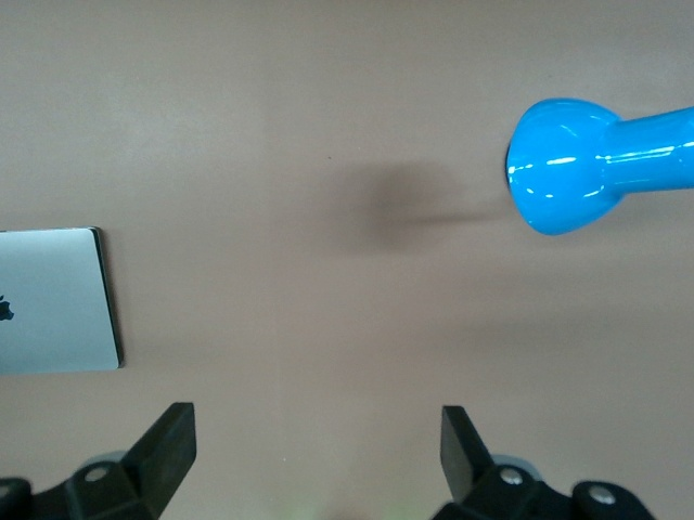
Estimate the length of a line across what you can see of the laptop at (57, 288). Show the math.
Physical size ≈ 21.0 cm
Edge pixels: (55, 230), (61, 370)
Apparent size = sqrt((61 - 55)^2 + (370 - 230)^2) = 140 px
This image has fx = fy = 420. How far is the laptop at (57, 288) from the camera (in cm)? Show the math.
Depth = focal length * physical size / apparent size = 420 * 21.0 / 140 = 63.0 cm
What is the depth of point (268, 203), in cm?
58.5
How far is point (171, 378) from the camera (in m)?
0.631
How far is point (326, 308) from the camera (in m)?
0.613
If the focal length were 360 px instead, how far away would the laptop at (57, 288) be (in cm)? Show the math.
Depth = focal length * physical size / apparent size = 360 * 21.0 / 140 = 54.0 cm
